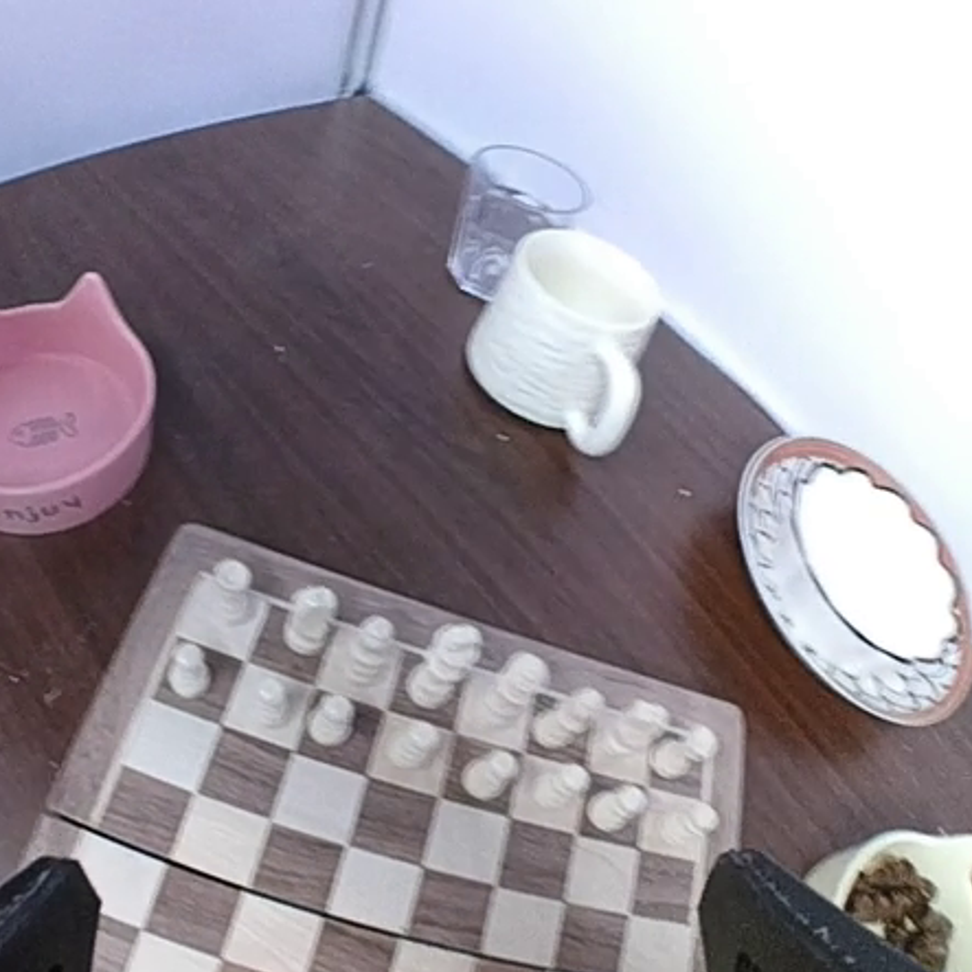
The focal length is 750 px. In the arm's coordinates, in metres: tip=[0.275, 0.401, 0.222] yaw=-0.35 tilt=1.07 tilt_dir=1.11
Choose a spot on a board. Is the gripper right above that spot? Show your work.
Board: at (334, 808)
Spot straight below the gripper: (296, 960)
Gap right in the image ≈ 0.013 m
Gap up in the image ≈ 0.060 m
Image right, in the arm's axes = (cos(yaw), sin(yaw)) = (cos(-0.35), sin(-0.35)) = (0.939, -0.343)
Image up, in the arm's axes = (-sin(yaw), cos(yaw)) = (0.343, 0.939)
Move = gap right · image right + gap up · image up = 0.013 · (0.939, -0.343) + 0.060 · (0.343, 0.939) = (0.033, 0.052) m
Target = tip + move = (0.275, 0.401) + (0.033, 0.052) = (0.308, 0.453) m
Distance to move = √(0.033² + 0.052²) = 0.062 m
Lined up (within 0.02 m)? 0.062 ≥ 0.02, so no
